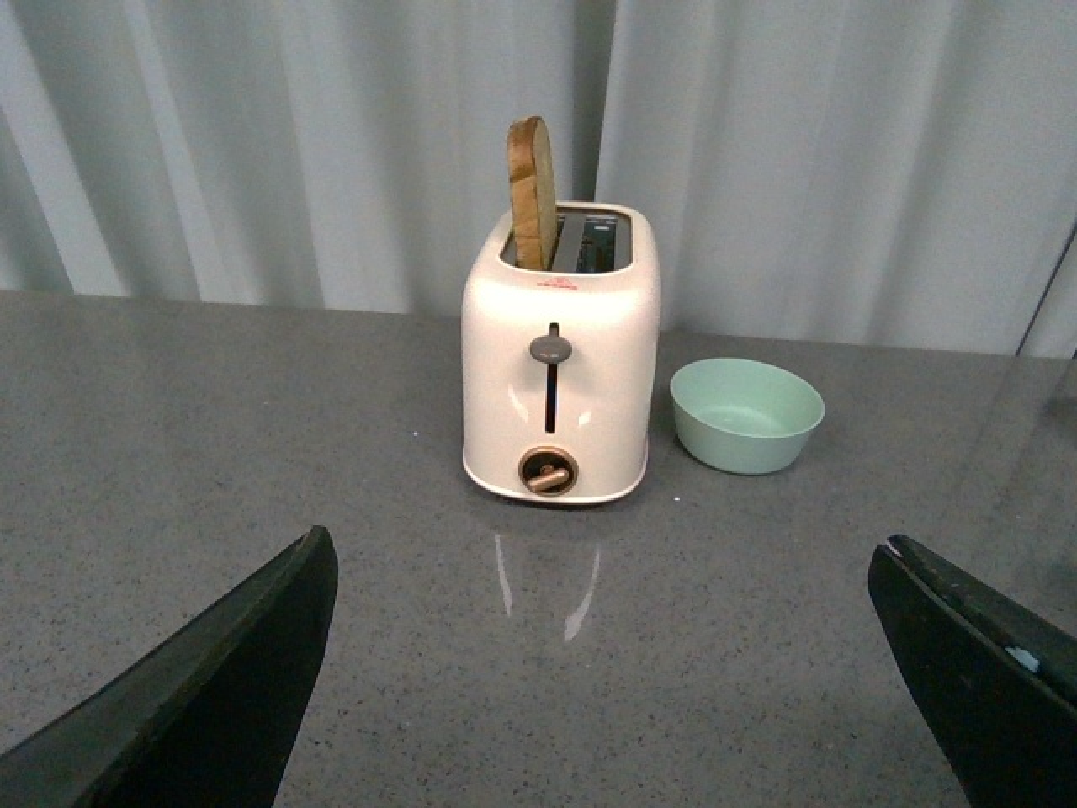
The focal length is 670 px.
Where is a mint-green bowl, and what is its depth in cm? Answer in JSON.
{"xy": [746, 413], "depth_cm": 58.6}
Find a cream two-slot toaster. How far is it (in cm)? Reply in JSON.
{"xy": [559, 337], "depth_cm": 39.0}
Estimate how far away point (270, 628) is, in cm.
8.0
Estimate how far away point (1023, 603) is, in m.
0.415
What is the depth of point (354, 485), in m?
0.499
